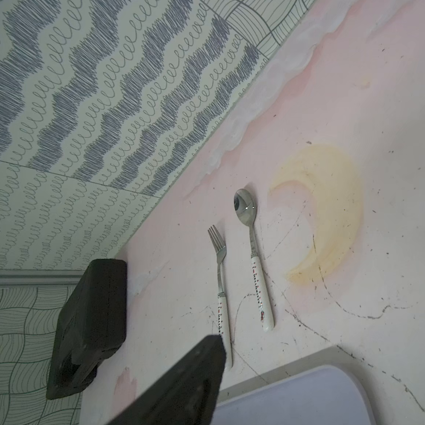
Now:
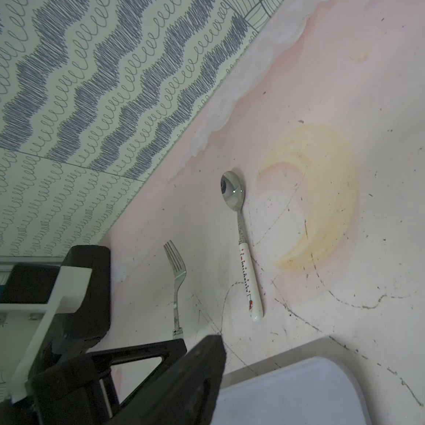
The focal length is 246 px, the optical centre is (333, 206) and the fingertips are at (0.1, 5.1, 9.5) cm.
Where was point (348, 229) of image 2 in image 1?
[353, 243]
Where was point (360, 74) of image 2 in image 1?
[363, 100]
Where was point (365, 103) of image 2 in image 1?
[367, 126]
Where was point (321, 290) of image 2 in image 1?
[329, 302]
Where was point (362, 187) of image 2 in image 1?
[366, 204]
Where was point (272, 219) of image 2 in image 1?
[282, 234]
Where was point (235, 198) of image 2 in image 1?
[247, 214]
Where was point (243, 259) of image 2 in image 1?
[255, 272]
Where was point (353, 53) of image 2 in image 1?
[356, 81]
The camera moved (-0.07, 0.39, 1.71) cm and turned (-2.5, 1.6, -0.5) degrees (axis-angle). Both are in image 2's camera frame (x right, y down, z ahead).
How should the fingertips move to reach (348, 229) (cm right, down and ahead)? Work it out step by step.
Match in image 1: (353, 243)
Lens distortion: small
Without the rotation = (353, 243) rotated by (2.5, -1.6, 0.5) degrees = (346, 232)
Parallax in y = 232 - 229 = 3 px, too small to triangulate
Estimated depth ≈ 22.1 cm
Right of the camera ≈ 1.3 cm
Down from the camera ≈ 1.9 cm
From the fingertips = (right, down, depth) - fingertips = (1.3, 1.9, 22.1) - (0.1, 5.1, 9.5) = (1.2, -3.2, 12.6) cm
Is that point where the fingertips would close? no
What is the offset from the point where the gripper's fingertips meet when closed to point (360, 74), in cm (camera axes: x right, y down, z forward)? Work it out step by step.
Match in image 1: (363, 100)
Lens distortion: small, but non-square pixels can throw off triangulation
Estimated depth ≈ 24.7 cm
Right of the camera ≈ 2.7 cm
Down from the camera ≈ -12.3 cm
From the fingertips = (right, down, depth) - fingertips = (2.7, -12.3, 24.7) - (0.1, 5.1, 9.5) = (2.6, -17.4, 15.2) cm
Is that point where the fingertips would close? no
